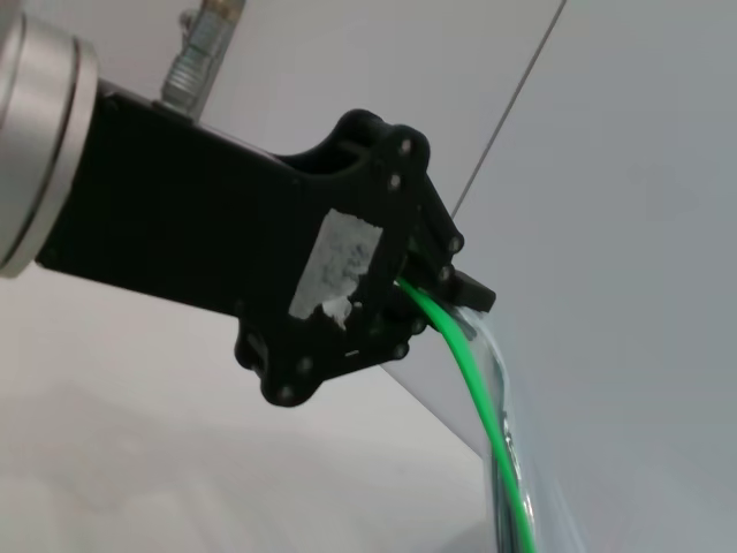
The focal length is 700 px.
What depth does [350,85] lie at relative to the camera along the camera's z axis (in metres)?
0.59

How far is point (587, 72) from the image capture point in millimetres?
438

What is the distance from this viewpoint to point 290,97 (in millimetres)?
644

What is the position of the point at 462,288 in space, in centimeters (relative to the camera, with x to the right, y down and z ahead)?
(2.2, 0.3, 18.0)

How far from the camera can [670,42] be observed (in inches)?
15.81

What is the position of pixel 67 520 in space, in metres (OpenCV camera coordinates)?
(-0.106, 0.083, 0.242)

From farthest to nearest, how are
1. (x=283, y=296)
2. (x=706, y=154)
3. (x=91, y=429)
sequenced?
(x=706, y=154) → (x=91, y=429) → (x=283, y=296)

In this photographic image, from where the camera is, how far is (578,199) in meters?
0.44

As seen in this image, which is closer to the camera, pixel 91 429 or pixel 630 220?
pixel 91 429

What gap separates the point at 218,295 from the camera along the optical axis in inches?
5.69

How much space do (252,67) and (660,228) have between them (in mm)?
444

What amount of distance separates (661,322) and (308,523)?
228 mm

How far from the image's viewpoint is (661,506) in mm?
392

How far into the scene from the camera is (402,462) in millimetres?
395

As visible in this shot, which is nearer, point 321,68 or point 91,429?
point 91,429

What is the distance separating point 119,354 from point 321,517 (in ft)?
0.43

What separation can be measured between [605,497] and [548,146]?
8.59 inches

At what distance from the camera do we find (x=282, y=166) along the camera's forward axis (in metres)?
0.14

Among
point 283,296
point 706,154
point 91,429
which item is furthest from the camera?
point 706,154

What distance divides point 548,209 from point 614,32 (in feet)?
0.37

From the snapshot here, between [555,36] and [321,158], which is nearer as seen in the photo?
[321,158]

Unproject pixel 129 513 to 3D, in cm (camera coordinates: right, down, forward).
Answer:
(-9.1, 8.6, 25.9)

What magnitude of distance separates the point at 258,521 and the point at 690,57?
1.093ft
